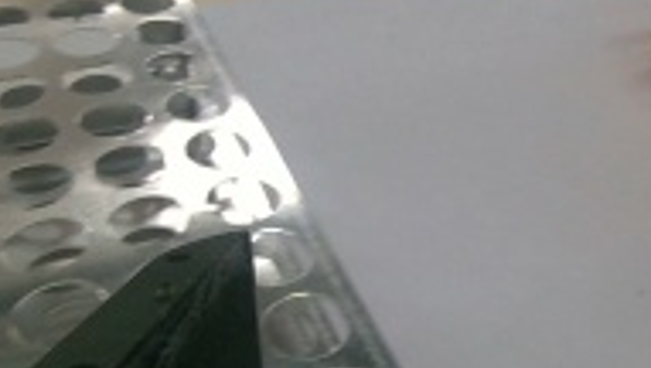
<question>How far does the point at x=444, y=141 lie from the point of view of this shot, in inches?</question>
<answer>Roughly 13.6 in.</answer>
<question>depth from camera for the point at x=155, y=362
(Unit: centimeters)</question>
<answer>About 7.5 cm from the camera.</answer>
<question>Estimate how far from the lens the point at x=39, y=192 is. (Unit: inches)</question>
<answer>Roughly 8.0 in from the viewpoint.</answer>
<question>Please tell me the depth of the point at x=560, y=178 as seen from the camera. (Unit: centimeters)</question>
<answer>It's about 32.4 cm away.</answer>
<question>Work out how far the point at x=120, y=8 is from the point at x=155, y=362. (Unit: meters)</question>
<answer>Straight line: 0.227 m.</answer>
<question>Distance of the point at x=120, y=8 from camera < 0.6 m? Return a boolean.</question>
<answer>true</answer>
